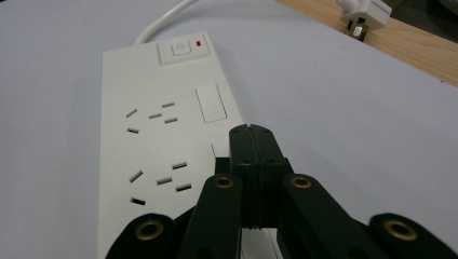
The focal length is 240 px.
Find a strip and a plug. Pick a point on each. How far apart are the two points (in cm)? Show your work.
Strip: at (157, 134), depth ≈ 13.7 cm
Plug: at (364, 12), depth ≈ 21.8 cm
Offset across the image ≈ 20.4 cm
Depth offset = 21.8 - 13.7 = 8.1 cm
Straight-line distance = √(offset across the image² + depth offset²) = √(20.4² + 8.1²) = 21.9 cm
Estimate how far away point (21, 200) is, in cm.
14.3
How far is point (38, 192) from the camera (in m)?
0.146
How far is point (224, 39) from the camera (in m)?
0.225
